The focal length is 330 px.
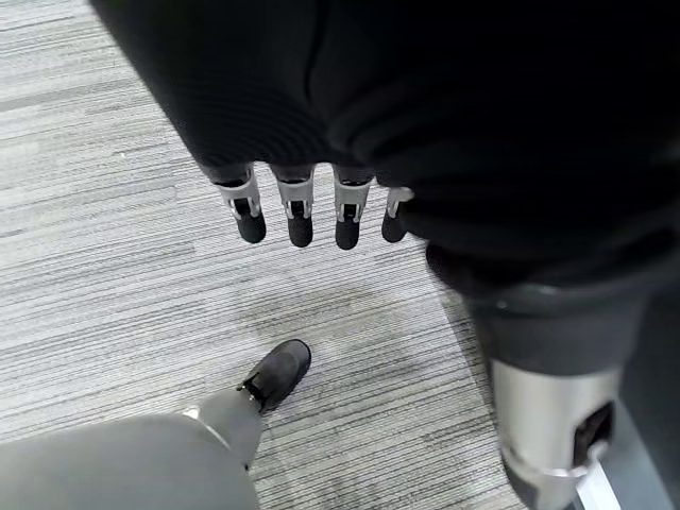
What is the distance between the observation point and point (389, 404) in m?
0.544

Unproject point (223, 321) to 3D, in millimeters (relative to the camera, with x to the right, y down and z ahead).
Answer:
(-207, 74, 564)

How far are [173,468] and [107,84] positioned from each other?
0.850m

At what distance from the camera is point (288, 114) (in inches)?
2.65

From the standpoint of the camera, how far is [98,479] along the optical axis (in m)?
0.138

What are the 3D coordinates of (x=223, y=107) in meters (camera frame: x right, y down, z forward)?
(-0.025, -0.035, 0.068)

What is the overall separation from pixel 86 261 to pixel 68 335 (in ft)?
0.419

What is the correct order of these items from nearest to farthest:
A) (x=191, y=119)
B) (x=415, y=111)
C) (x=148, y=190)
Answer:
1. (x=415, y=111)
2. (x=191, y=119)
3. (x=148, y=190)

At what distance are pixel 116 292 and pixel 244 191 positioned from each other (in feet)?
1.821

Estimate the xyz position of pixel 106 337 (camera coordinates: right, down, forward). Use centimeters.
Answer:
(-38.9, 9.7, 54.2)

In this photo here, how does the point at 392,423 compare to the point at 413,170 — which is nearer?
the point at 413,170

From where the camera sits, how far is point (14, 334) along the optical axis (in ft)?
1.746

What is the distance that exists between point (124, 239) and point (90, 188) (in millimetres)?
132

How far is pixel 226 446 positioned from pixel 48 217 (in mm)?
617

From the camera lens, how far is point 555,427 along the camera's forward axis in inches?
2.62

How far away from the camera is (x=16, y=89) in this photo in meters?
0.685

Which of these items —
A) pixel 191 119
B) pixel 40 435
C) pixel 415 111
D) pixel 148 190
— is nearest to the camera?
pixel 415 111

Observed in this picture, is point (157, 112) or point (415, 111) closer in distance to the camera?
point (415, 111)

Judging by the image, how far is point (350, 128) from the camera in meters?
0.061

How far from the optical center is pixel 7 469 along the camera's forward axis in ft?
0.398

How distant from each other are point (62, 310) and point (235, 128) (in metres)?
0.657

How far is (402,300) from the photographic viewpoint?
1.965 ft
